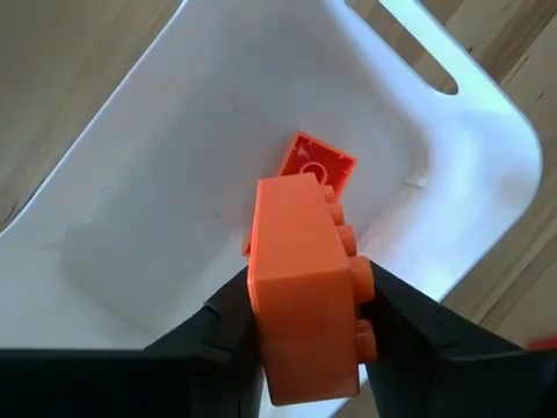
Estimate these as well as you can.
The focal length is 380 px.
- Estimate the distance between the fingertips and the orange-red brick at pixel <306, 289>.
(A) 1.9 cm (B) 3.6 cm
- B
